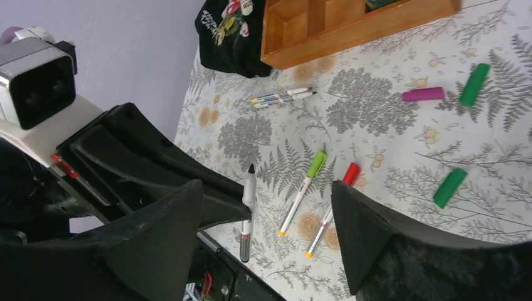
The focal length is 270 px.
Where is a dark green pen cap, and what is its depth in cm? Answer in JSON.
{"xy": [479, 74], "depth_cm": 26.1}
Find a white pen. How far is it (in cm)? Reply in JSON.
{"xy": [320, 157], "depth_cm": 37.6}
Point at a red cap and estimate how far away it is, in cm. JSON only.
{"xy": [353, 172], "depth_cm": 33.7}
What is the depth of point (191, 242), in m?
0.128
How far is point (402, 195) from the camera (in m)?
0.303
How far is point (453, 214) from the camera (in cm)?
26.7
